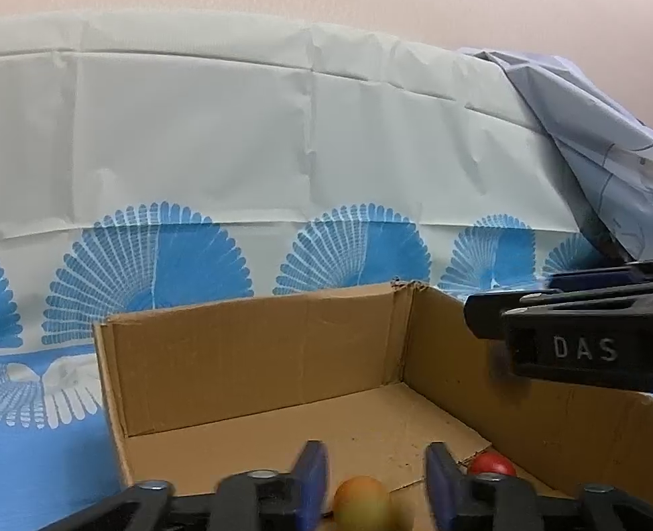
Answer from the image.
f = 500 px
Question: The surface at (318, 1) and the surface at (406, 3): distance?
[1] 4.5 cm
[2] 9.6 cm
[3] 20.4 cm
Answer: [3]

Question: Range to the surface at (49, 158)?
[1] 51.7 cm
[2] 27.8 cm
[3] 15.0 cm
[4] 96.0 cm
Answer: [1]

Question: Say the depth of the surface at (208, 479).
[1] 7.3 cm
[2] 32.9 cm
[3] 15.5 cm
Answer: [2]

